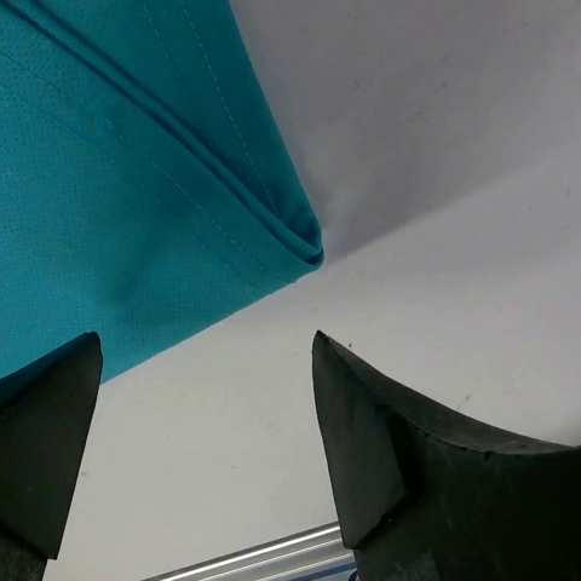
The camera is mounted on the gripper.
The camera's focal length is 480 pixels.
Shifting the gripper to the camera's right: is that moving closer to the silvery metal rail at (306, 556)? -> yes
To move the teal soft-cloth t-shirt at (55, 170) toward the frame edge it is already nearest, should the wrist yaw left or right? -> right
